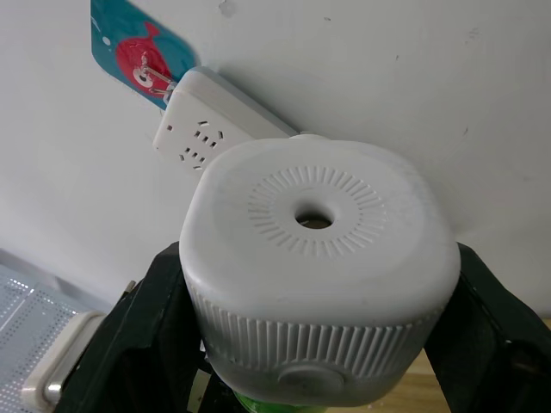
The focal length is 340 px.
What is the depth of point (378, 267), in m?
0.063
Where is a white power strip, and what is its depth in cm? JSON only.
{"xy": [209, 118], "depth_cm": 21.0}
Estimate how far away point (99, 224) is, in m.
0.525
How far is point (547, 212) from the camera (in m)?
0.211
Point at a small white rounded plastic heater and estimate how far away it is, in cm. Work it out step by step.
Pixel: (320, 254)
Edges: (183, 271), (459, 271)
Size in pixels = 459 - 183 = 276 px
Physical size: about 5.3 cm
Distance from the camera = focal length * physical size / size in pixels = 340 * 5.3 / 276 = 6.5 cm
